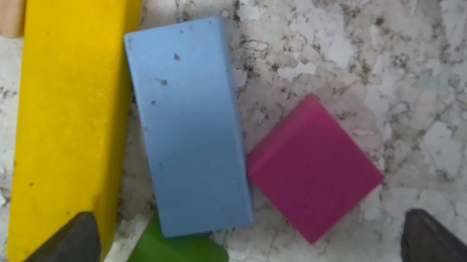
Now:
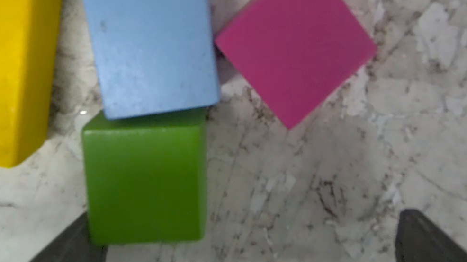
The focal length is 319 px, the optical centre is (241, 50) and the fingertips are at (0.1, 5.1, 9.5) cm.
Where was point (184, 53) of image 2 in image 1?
[222, 185]
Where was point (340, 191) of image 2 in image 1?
out of view
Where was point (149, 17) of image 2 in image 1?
[195, 158]
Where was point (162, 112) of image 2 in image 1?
[205, 232]
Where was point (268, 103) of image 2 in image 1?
[293, 224]
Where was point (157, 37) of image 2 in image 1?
[201, 173]
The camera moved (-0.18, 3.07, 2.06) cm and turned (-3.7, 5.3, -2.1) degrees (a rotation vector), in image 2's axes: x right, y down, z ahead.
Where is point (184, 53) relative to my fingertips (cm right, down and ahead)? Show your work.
In image 1: (222, 185)
Lens distortion: small, but non-square pixels can throw off triangulation
Depth ≈ 7.8 cm
Right of the camera = (x − centre x) × depth ÷ focal length = (184 − 241) × 7.8 ÷ 319 = -1.4 cm
Down from the camera = (y − centre y) × depth ÷ focal length = (53 − 50) × 7.8 ÷ 319 = 0.1 cm
Offset = (right, down, depth) − fingertips = (-1.4, 0.1, 7.8) − (0.1, 5.1, 9.5) = (-1.5, -5.0, -1.7) cm
Between the fingers? no
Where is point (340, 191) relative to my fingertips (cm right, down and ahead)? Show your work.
In image 1: out of view, so can't triangulate
Depth ≈ 10.2 cm
Right of the camera ≈ 3.2 cm
Down from the camera ≈ 4.2 cm
Offset = (right, down, depth) − fingertips = (3.2, 4.2, 10.2) − (0.1, 5.1, 9.5) = (3.1, -0.9, 0.7) cm
Between the fingers? maybe
